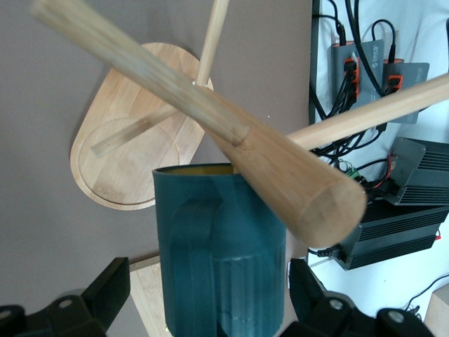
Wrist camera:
Give the lateral move that would center the gripper on the cup located at (217,260).
=> 0.7cm right
Estimate the vertical offset, in the gripper frame, from the end-effector axis to the cup located at (217,260).
(A) 2.8cm up
(B) 2.8cm down
=> (A)
What's the camera depth reading for the cup located at (217,260)?
(A) 20.2cm
(B) 11.8cm
=> (B)
